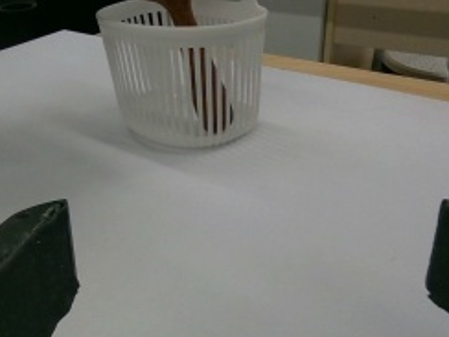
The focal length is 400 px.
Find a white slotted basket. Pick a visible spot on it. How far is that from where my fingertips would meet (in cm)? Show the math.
Where the fingertips would meet: at (246, 214), depth: about 11.2 cm
White slotted basket: at (186, 69), depth: about 28.0 cm
Ahead = object depth - fingertip depth = 28.0 - 11.2 = 16.8 cm
Right of the fingertips: about -2.8 cm
Down from the fingertips: about -9.2 cm
Straight-line distance = sqrt(ahead^2 + right^2 + down^2) = sqrt(16.8^2 + (-2.8)^2 + (-9.2)^2) = 19.4 cm
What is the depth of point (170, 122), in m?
0.306
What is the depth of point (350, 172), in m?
0.286
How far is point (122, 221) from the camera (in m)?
0.256
